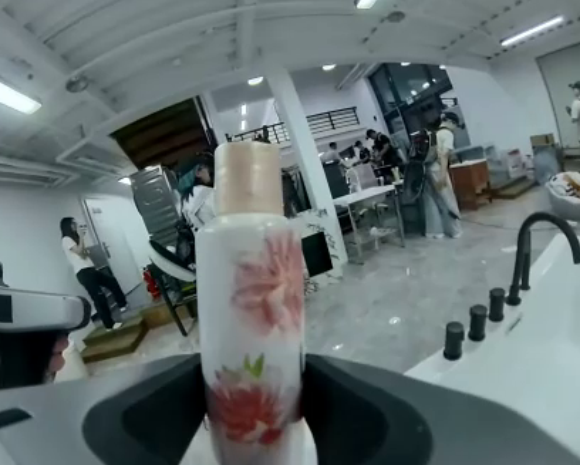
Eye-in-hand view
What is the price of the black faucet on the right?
The photo cannot show its price.

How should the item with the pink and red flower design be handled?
It should be held upright with a gentle but steady grip to avoid dropping or crushing it.

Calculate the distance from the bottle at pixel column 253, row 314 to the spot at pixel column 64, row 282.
371 centimetres

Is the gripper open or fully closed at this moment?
The gripper is partly open, with its jaws on either side of a floral-patterned bottle.

